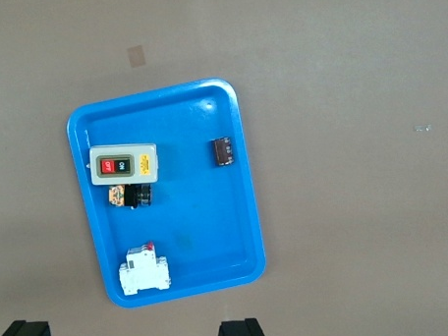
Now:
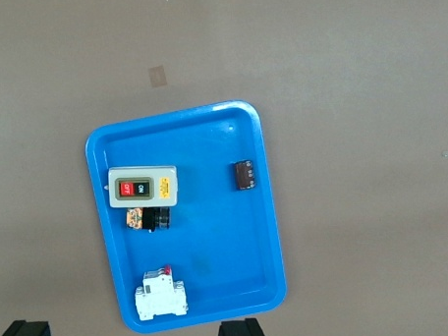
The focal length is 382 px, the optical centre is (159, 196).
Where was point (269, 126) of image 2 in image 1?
[246, 103]
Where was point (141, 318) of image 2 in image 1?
[126, 293]
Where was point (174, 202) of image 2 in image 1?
[154, 179]
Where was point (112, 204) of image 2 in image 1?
[94, 182]
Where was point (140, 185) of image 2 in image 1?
[121, 162]
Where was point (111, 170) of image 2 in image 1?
[92, 148]
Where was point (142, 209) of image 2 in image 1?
[124, 186]
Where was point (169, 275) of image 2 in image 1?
[152, 250]
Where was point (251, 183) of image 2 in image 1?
[229, 159]
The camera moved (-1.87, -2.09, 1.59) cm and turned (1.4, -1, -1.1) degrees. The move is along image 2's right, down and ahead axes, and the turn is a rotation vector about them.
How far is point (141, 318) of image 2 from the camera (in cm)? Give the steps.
Match in image 1: (126, 293)
Lens distortion: small
Without the rotation = (126, 293) rotated by (-1.4, 1, 1.1) degrees = (131, 302)
Shift in y = 302 - 318 = -16 px
Pixels from centre = 302 - 196 = 106 px
Depth = (focal length * move down - pixels from centre * move ahead) / shift = (382 * (-2.09) - 106 * 1.59) / (-16) = (-798.38 - 168.54) / (-16) = -966.92 / (-16) = 60.4 cm
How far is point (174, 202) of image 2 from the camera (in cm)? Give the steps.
Match in image 1: (154, 179)
Lens distortion: small
Without the rotation = (154, 179) rotated by (-1.4, 1, 1.1) degrees = (161, 188)
Shift in y = 188 - 202 = -14 px
Pixels from centre = 188 - 196 = -8 px
Depth = (focal length * move down - pixels from centre * move ahead) / shift = (382 * (-2.09) - (-8) * 1.59) / (-14) = (-798.38 - (-12.72)) / (-14) = -785.66 / (-14) = 56.1 cm
